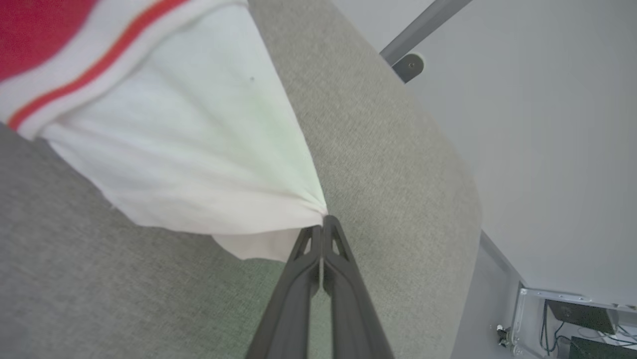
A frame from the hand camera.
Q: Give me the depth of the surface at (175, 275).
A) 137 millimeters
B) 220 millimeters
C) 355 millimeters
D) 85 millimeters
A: A
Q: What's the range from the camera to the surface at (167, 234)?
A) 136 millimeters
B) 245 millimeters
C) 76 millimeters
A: A
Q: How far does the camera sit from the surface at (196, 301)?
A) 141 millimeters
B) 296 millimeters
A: A
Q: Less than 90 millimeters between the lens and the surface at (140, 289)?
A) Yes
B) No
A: B
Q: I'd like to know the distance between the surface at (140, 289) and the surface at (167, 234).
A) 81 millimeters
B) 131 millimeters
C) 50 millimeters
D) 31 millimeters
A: D
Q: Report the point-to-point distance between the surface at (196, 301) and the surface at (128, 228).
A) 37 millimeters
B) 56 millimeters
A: B
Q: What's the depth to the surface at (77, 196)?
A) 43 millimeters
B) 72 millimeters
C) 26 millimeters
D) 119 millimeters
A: D
